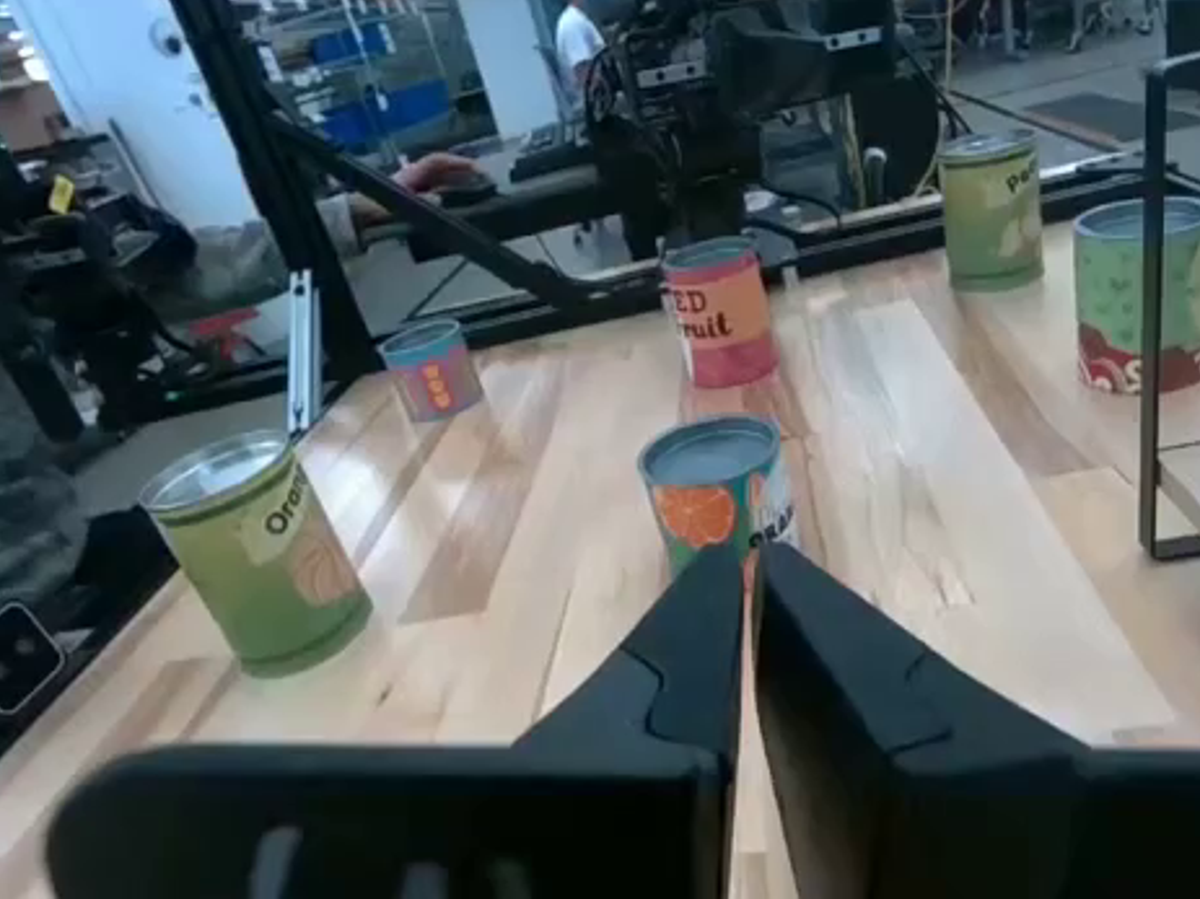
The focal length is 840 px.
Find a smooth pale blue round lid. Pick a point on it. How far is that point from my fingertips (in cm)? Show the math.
Where the fingertips would meet: pixel (752, 584), depth ≈ 10.9 cm
Smooth pale blue round lid: pixel (711, 449), depth ≈ 37.0 cm
Forward = object depth − fingertip depth = 37.0 − 10.9 = 26.1 cm
Right of the fingertips ≈ 0.7 cm
Down from the fingertips ≈ -1.5 cm
Straight-line distance = √(forward² + right² + down²) = √(26.1² + 0.7² + (-1.5)²) = 26.2 cm
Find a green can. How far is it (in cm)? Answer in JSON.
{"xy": [231, 501], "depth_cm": 35.7}
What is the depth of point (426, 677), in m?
0.37
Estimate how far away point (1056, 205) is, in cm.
69.8
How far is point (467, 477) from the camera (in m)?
0.54
